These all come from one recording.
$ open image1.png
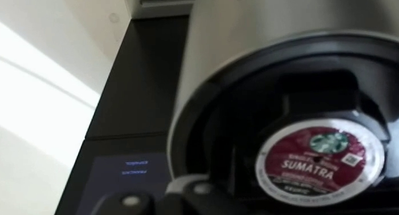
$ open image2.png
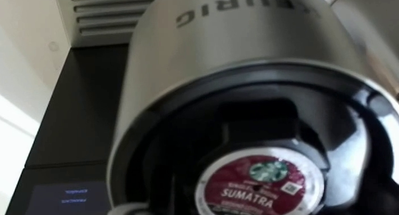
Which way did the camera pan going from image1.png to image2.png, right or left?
right
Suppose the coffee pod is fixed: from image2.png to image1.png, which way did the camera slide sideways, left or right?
left
